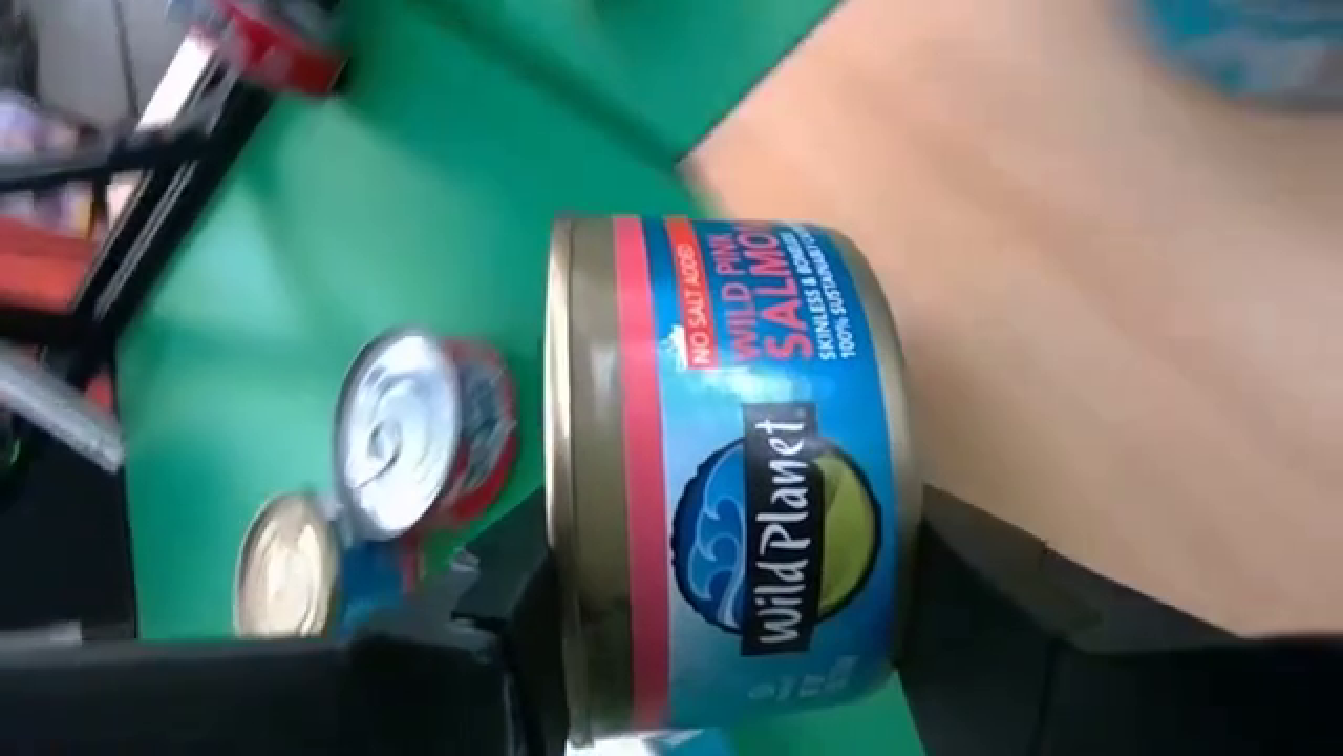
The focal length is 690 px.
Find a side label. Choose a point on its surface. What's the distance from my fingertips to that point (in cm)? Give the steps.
Where the fingertips would meet: at (734, 492), depth ≈ 10.9 cm
Side label: at (766, 360), depth ≈ 8.6 cm
Forward = object depth − fingertip depth = 8.6 − 10.9 = -2.3 cm
Right of the fingertips ≈ 0.2 cm
Down from the fingertips ≈ -2.1 cm
Distance = √(forward² + right² + down²) = √((-2.3)² + 0.2² + (-2.1)²) = 3.1 cm
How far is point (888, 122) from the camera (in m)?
0.166
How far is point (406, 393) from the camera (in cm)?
28.1
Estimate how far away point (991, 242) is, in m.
0.150
